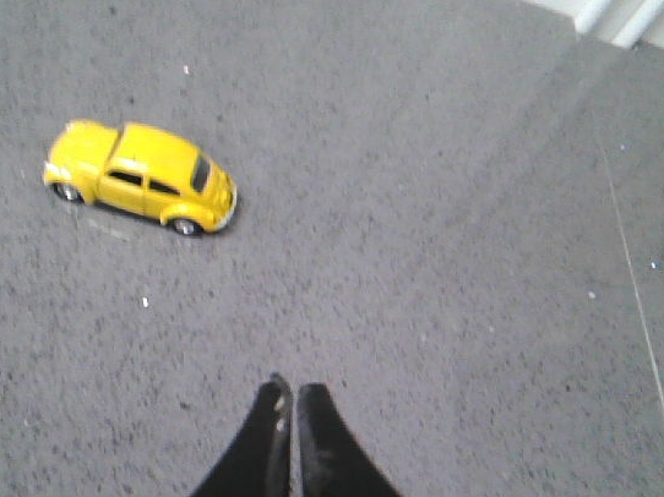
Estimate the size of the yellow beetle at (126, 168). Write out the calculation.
True span ≈ 10.9 cm
Endpoints: (52, 147), (236, 200)
Span in the image = sqrt((236 - 52)^2 + (200 - 147)^2) = 191 px
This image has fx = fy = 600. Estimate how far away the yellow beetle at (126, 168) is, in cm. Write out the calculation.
Depth = focal length * true span / span in the image = 600 * 10.9 / 191 = 34.2 cm
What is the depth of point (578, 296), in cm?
42.3
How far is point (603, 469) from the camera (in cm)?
35.2
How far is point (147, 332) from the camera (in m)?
0.322
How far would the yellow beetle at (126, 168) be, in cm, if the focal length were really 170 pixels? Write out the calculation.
Depth = focal length * true span / span in the image = 170 * 10.9 / 191 = 9.7 cm
